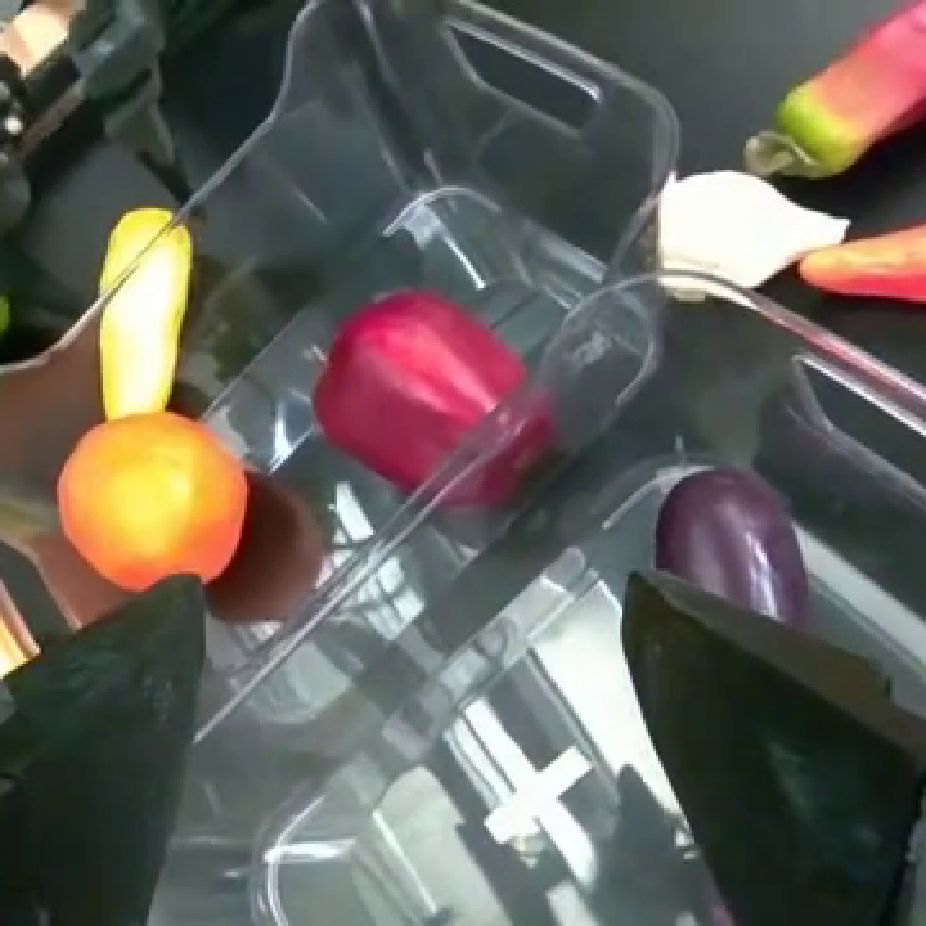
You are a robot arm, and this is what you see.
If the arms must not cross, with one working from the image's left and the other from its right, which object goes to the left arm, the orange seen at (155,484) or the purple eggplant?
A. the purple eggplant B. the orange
B.
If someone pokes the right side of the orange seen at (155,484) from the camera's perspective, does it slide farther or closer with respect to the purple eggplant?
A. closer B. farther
B.
